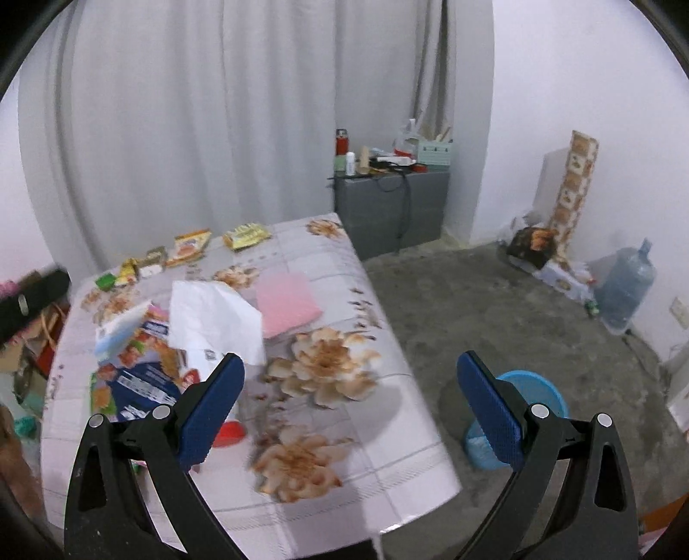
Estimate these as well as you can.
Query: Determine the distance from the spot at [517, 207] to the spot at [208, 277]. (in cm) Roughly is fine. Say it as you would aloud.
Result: one hundred sixty-three centimetres
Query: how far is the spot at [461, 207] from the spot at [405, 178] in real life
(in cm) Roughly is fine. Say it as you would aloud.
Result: forty-two centimetres
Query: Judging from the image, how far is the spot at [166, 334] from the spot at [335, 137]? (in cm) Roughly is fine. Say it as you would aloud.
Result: one hundred one centimetres
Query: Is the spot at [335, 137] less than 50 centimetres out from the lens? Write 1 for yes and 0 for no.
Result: 0
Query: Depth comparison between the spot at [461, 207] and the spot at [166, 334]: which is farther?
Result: the spot at [461, 207]
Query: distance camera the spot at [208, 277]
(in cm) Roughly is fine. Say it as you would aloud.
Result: forty-four centimetres
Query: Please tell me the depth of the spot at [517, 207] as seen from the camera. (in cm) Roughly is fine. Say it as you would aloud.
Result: one hundred thirty-four centimetres
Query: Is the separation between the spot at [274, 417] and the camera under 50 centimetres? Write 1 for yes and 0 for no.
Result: 1
